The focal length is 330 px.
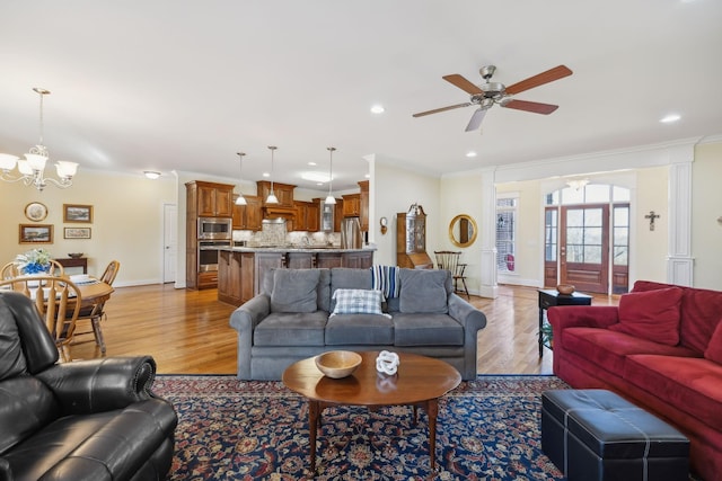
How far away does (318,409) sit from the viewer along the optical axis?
1.82 meters

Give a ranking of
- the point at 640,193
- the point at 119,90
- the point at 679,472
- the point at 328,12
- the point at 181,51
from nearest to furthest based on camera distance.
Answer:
the point at 679,472 → the point at 328,12 → the point at 181,51 → the point at 119,90 → the point at 640,193

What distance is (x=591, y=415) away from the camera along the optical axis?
5.47ft

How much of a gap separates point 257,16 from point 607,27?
7.61 feet

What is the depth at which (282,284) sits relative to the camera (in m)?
3.37

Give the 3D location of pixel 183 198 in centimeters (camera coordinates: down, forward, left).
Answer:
(-95, 748, 404)

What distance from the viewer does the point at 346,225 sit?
959cm

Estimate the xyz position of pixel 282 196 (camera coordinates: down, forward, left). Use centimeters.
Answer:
(-117, 873, 208)

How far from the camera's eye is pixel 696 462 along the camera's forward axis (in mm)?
1707

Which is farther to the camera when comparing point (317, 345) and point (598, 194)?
point (598, 194)

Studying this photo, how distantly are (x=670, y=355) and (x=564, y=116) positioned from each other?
9.04 ft

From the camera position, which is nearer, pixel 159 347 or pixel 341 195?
pixel 159 347

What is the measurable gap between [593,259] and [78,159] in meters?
10.8

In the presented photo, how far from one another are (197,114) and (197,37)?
165cm

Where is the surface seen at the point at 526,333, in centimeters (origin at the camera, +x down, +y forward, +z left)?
(121, 425, -214)

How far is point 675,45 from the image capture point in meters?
2.40

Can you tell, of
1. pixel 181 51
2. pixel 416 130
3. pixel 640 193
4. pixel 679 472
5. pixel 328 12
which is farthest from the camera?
pixel 640 193

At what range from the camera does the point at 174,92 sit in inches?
128

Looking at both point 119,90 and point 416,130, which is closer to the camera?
point 119,90

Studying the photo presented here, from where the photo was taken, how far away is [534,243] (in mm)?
8180

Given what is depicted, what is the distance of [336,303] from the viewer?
3.32 meters

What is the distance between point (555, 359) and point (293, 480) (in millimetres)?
2469

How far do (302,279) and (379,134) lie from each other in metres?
2.36
